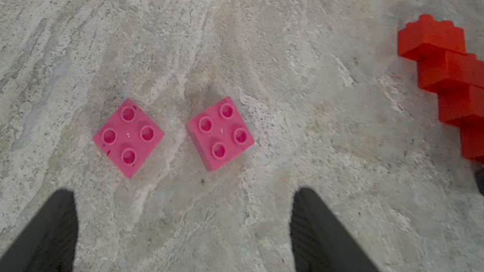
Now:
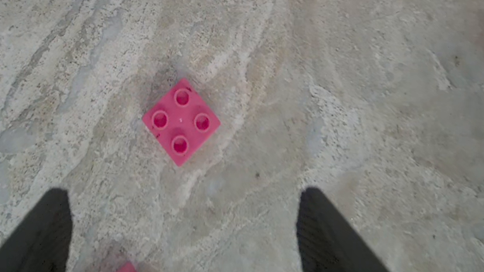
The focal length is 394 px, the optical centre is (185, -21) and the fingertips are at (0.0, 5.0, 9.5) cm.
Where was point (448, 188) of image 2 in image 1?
[365, 168]
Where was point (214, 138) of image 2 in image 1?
[160, 153]
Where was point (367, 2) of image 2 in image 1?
[279, 21]
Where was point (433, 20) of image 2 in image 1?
[333, 30]
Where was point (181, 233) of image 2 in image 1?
[137, 247]
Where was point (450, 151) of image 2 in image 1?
[361, 137]
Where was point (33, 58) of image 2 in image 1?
out of view
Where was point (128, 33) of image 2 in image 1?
[77, 69]
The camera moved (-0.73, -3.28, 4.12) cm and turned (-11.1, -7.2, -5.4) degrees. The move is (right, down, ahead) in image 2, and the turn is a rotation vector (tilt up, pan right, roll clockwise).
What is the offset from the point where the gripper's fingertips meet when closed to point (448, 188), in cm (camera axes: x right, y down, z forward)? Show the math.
Match in image 1: (365, 168)
Lens distortion: small
Corrected for the turn = (365, 168) rotated by (11.1, 7.2, 5.4) degrees = (397, 107)
Parallax in y = 107 - 188 = -81 px
Pixels from centre = 107 - (-21) = 128 px
Depth = (focal length * move down - pixels from centre * move ahead) / parallax = (394 * (-3.28) - 128 * 4.12) / (-81) = (-1292.32 - 527.36) / (-81) = -1819.68 / (-81) = 22.5 cm
Right of the camera ≈ 15.1 cm
Down from the camera ≈ 11.2 cm
From the fingertips = (right, down, depth) - fingertips = (15.1, 11.2, 22.5) - (0.0, 5.0, 9.5) = (15.1, 6.2, 13.0) cm
Is that point where the fingertips would close? no
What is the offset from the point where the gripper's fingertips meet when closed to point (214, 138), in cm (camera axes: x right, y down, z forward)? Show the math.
Match in image 1: (160, 153)
Lens distortion: small
Corrected for the turn = (160, 153) rotated by (11.1, 7.2, 5.4) degrees = (198, 67)
Parallax in y = 67 - 138 = -71 px
Pixels from centre = 67 - (-21) = 88 px
Depth = (focal length * move down - pixels from centre * move ahead) / parallax = (394 * (-3.28) - 88 * 4.12) / (-71) = (-1292.32 - 362.56) / (-71) = -1654.88 / (-71) = 23.3 cm
Right of the camera ≈ 1.7 cm
Down from the camera ≈ 8.8 cm
From the fingertips = (right, down, depth) - fingertips = (1.7, 8.8, 23.3) - (0.0, 5.0, 9.5) = (1.7, 3.8, 13.8) cm
Is that point where the fingertips would close? no
